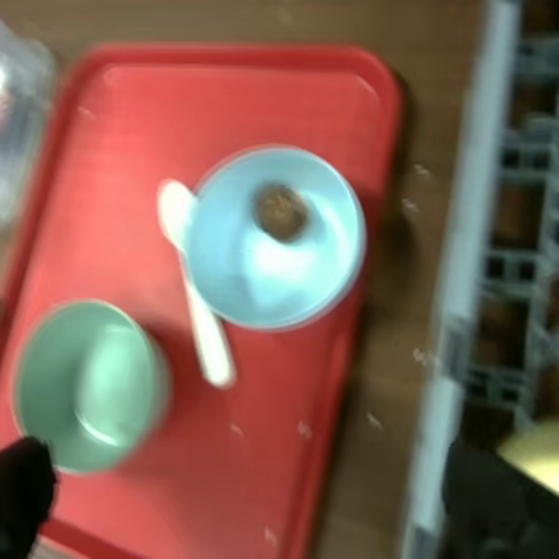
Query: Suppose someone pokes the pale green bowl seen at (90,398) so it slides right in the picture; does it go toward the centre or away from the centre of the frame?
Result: Toward the centre
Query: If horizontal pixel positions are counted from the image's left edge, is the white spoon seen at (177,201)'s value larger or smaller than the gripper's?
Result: Smaller
